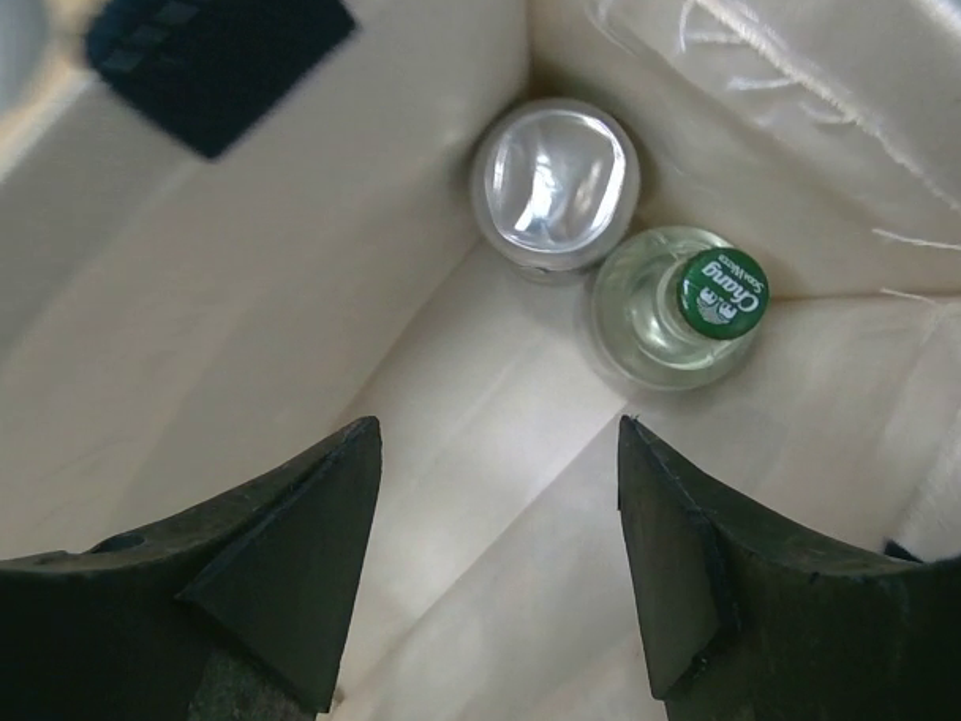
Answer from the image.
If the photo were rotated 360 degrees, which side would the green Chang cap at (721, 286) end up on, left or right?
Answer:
right
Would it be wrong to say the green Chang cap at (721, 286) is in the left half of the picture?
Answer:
yes
